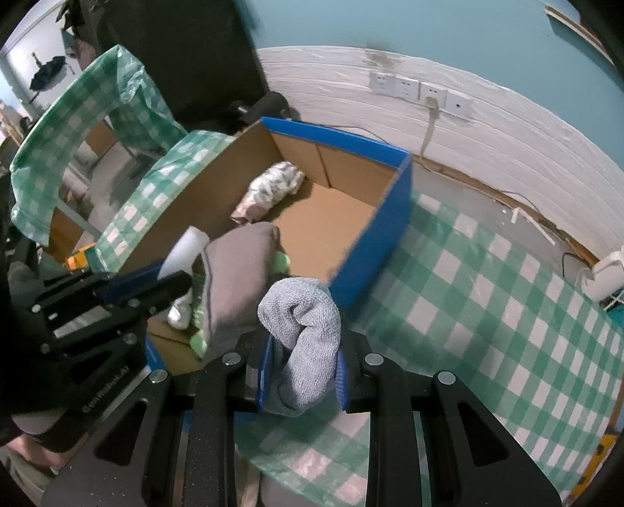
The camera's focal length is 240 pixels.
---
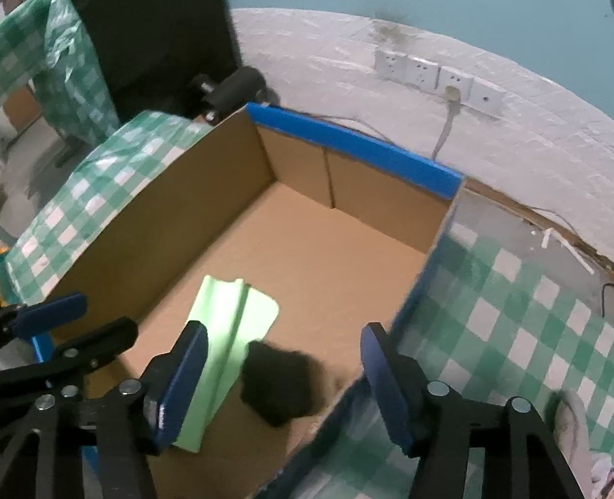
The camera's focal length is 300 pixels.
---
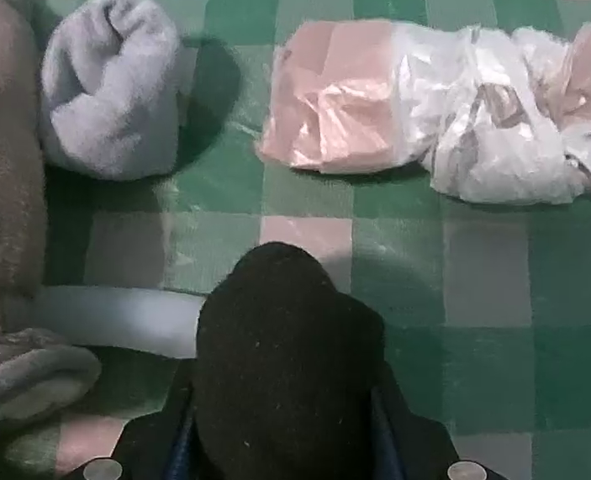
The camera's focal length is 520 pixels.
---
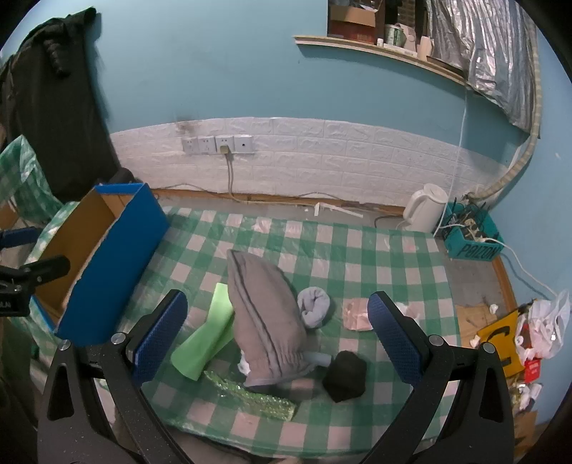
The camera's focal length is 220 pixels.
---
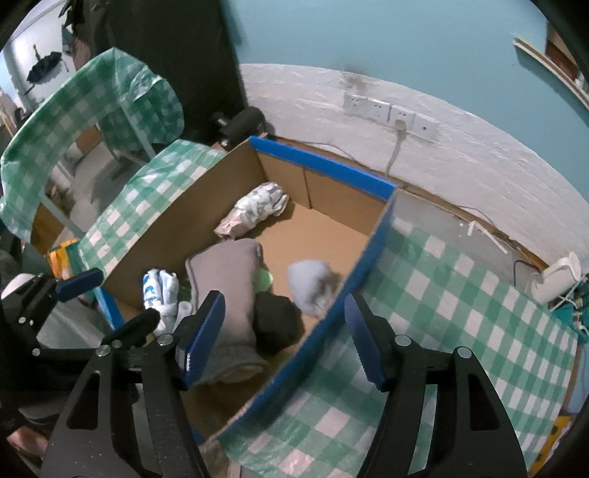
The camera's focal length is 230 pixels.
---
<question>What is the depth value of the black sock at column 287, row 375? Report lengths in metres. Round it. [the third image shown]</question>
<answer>0.10m</answer>
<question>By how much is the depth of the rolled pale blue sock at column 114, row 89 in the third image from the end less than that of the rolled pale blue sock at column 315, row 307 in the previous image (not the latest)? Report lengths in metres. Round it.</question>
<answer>0.15m</answer>
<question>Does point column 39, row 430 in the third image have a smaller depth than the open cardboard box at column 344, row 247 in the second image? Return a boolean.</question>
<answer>True</answer>
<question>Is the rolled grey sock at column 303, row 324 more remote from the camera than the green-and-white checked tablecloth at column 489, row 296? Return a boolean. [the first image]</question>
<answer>False</answer>
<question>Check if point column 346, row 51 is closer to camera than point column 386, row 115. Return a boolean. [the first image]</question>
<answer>True</answer>
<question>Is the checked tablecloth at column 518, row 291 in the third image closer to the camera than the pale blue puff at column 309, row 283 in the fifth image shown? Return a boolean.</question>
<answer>True</answer>
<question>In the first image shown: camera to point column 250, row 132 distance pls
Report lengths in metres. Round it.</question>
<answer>0.30m</answer>
